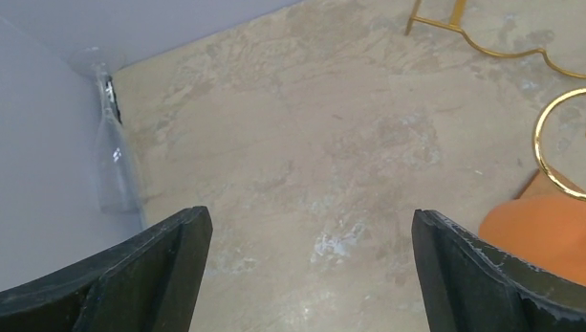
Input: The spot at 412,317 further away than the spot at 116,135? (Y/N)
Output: N.
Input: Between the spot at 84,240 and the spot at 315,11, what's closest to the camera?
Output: The spot at 84,240.
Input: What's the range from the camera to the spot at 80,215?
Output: About 48.8 centimeters.
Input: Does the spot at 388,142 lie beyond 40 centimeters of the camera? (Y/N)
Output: Y.
